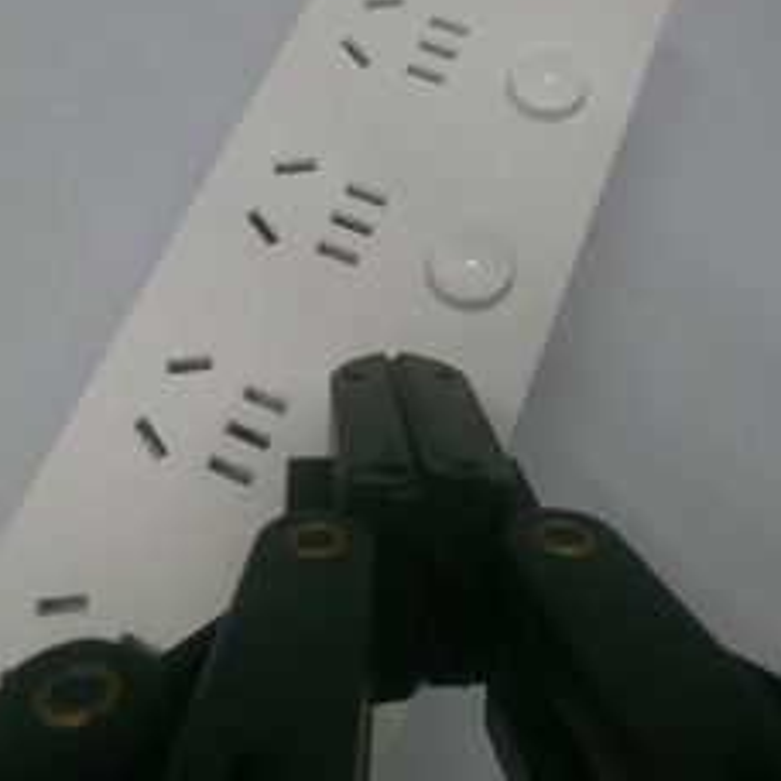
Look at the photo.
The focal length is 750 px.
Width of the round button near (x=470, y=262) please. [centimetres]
1.4cm
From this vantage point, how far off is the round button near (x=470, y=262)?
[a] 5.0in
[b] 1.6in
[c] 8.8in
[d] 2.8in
[a] 5.0in
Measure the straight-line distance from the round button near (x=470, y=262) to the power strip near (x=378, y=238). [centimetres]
1.7cm
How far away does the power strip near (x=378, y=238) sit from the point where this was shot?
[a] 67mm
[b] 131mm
[b] 131mm
